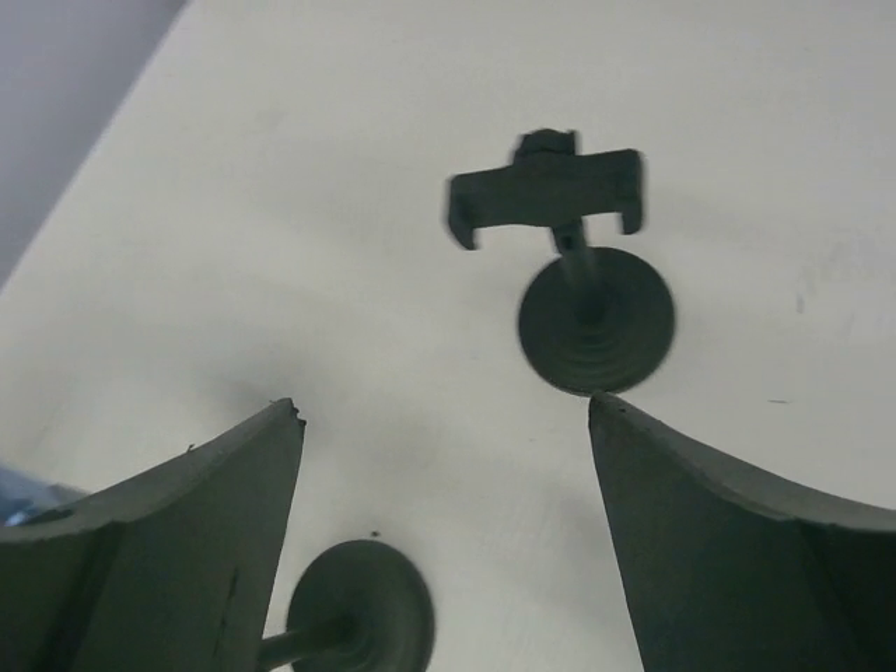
forward reach from fingertips to the black round stand at pixel (x=359, y=616)	0.4 inches.
sideways alignment to the black round stand at pixel (x=359, y=616)	2.4 inches to the left.
